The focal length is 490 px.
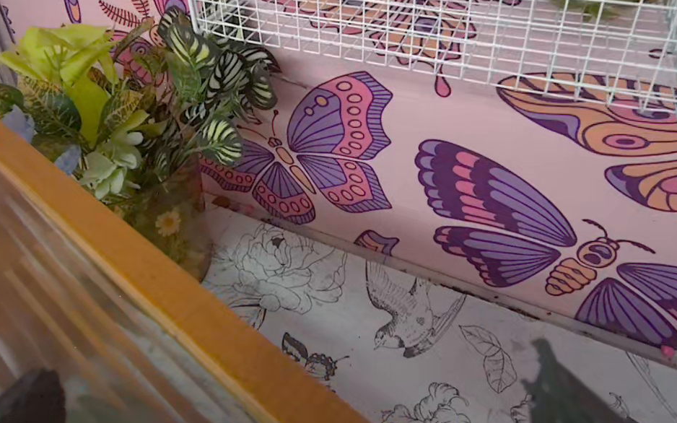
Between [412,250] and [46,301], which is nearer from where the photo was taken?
[46,301]

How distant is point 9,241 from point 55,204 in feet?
0.080

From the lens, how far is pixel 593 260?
52.2 cm

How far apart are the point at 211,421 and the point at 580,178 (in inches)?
16.21

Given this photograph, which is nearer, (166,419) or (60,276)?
(166,419)

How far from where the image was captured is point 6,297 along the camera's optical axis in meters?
0.202

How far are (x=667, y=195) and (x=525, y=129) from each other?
4.90 inches

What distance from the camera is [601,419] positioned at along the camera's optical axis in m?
0.088

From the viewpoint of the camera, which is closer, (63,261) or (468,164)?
(63,261)

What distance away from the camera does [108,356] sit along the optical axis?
185mm

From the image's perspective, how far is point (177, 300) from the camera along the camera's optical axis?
0.645 feet

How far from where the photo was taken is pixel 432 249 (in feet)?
1.946

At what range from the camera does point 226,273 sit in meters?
0.580

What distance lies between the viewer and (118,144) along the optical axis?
438 mm

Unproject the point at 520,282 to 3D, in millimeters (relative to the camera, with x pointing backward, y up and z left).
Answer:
(-575, -65, -194)

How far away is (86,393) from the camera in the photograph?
0.579 feet

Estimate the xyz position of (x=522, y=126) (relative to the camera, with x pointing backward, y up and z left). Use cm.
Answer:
(-46.2, 7.7, -16.8)

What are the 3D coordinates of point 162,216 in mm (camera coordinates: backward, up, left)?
(-476, -3, 177)

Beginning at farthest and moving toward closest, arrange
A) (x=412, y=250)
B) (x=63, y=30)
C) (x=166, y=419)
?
(x=412, y=250), (x=63, y=30), (x=166, y=419)

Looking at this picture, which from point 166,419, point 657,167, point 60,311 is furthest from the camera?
point 657,167

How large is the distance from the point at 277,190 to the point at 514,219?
28.3cm

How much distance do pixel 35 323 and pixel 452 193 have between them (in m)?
0.422

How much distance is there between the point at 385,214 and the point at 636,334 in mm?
272
